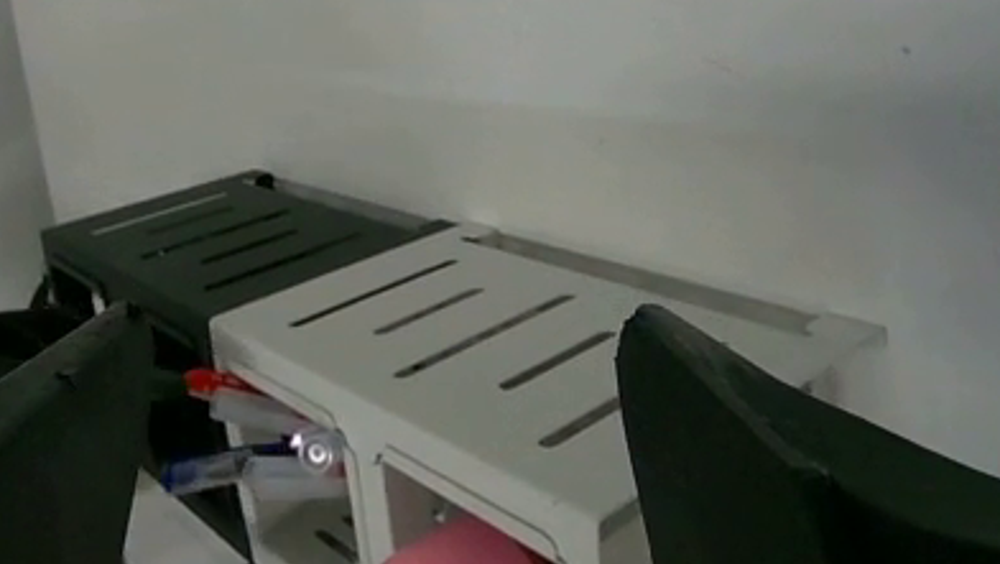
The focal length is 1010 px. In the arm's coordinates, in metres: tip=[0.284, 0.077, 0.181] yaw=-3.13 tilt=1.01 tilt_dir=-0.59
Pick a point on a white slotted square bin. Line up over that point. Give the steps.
White slotted square bin: at (455, 356)
Spot straight below the gripper: (984, 99)
Gap right in the picture ≈ -0.104 m
Gap up in the picture ≈ -0.091 m
Picture right, in the arm's axes = (cos(yaw), sin(yaw)) = (cos(-3.13), sin(-3.13)) = (-1.000, -0.012)
Picture up, in the arm's axes = (-sin(yaw), cos(yaw)) = (0.012, -1.000)
Move = gap right × picture right + gap up × picture up = -0.104 × (-1.000, -0.012) + (-0.091) × (0.012, -1.000) = (0.103, 0.092) m
Target = tip + move = (0.284, 0.077) + (0.103, 0.092) = (0.387, 0.169) m
Distance to move = √(0.103² + 0.092²) = 0.138 m
Lined up before the move (within 0.02 m)? 0.138 ≥ 0.02, so no
